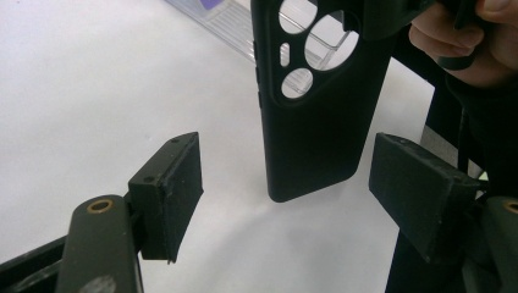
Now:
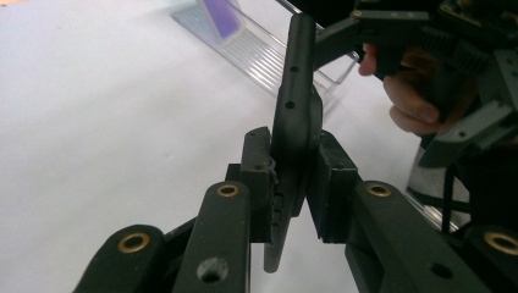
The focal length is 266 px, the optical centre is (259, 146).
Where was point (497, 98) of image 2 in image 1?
out of view
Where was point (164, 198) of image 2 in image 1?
hidden
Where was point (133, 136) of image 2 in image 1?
[109, 118]
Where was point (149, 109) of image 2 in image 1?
[126, 88]
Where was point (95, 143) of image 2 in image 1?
[65, 127]
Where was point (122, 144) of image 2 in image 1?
[96, 127]
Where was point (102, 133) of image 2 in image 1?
[72, 117]
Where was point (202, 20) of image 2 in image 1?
out of view
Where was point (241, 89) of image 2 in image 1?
[229, 63]
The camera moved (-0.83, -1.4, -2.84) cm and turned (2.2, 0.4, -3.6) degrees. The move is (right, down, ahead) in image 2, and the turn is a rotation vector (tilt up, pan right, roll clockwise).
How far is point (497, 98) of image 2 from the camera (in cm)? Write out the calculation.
Match in image 1: out of view, so can't triangulate
Depth ~ 13.7 cm
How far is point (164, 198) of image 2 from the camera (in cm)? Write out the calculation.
Match in image 1: hidden, so can't triangulate
Depth ~ 24.0 cm
